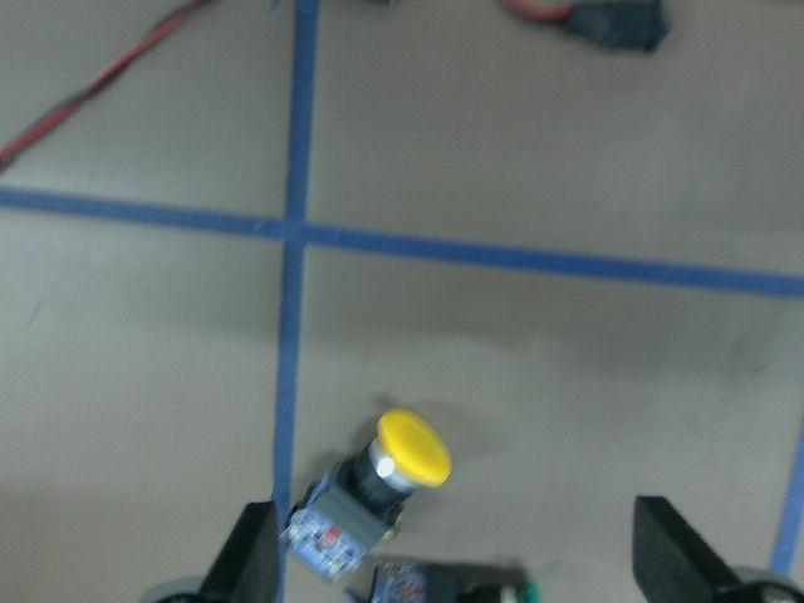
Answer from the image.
How much jaw opening does the yellow button require?
(A) 0.021 meters (B) 0.038 meters (C) 0.012 meters (D) 0.007 meters
(B) 0.038 meters
